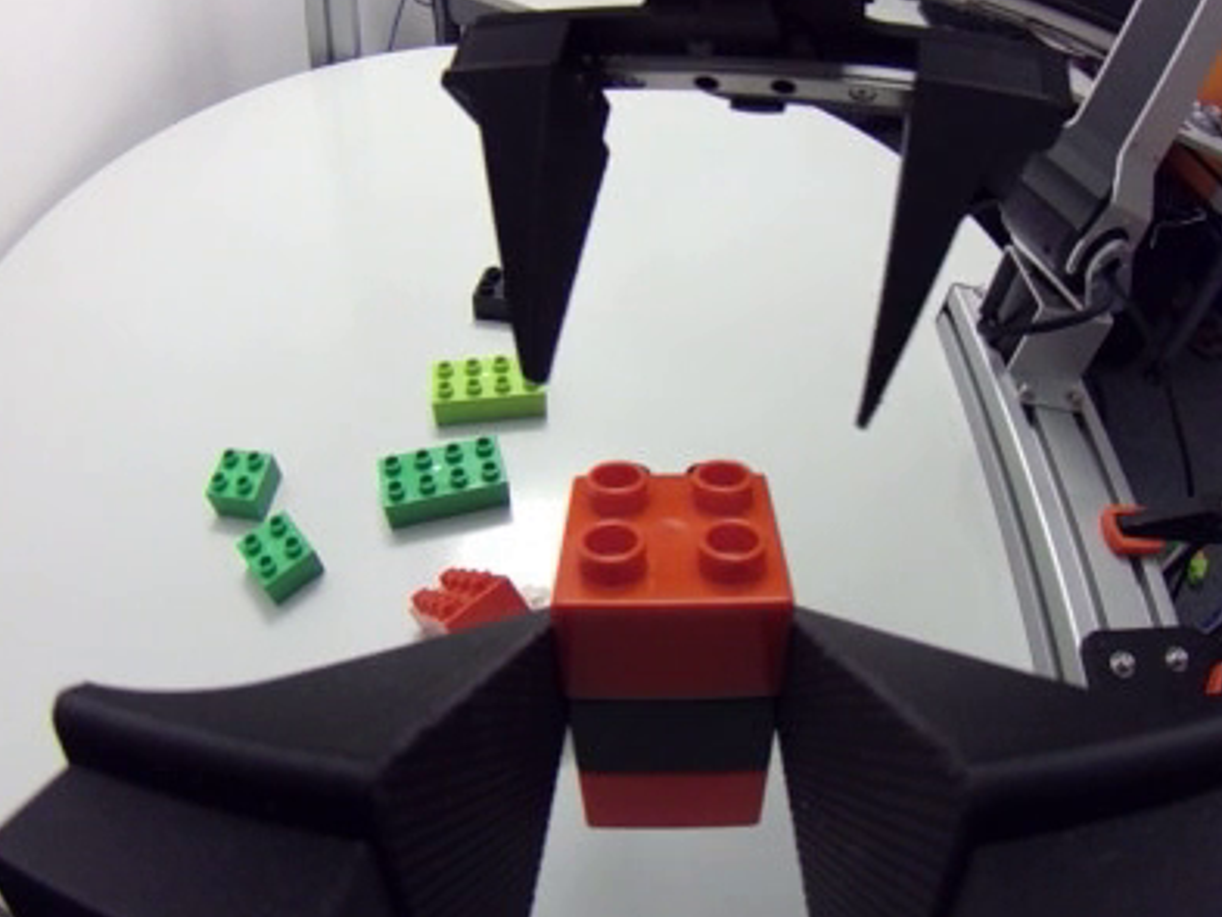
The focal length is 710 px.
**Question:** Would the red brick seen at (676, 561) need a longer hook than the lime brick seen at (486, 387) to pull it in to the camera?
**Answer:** no

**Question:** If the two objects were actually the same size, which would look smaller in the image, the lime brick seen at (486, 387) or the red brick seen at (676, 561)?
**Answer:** the lime brick

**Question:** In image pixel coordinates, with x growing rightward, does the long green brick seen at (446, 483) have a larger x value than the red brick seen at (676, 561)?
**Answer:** no

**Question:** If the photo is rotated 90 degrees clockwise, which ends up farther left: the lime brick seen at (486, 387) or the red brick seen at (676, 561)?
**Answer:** the red brick

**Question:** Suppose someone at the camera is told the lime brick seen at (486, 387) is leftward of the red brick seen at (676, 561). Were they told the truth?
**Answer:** yes

